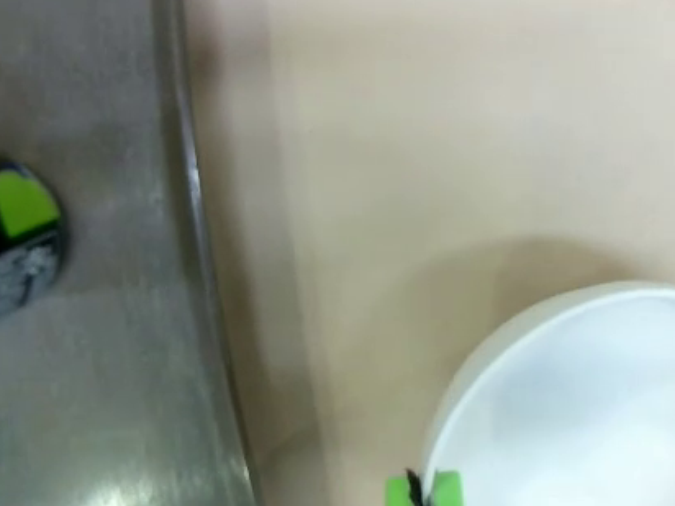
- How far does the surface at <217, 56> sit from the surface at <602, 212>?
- 13.2 cm
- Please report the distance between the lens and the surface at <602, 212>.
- 18.4 cm
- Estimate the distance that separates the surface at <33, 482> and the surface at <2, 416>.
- 3.0 cm
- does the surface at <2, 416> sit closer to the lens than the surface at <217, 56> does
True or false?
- False
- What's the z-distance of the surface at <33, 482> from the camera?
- 20.3 cm
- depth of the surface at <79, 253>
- 18.3 cm
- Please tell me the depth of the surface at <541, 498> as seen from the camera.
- 17.4 cm
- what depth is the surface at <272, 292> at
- 18.8 cm
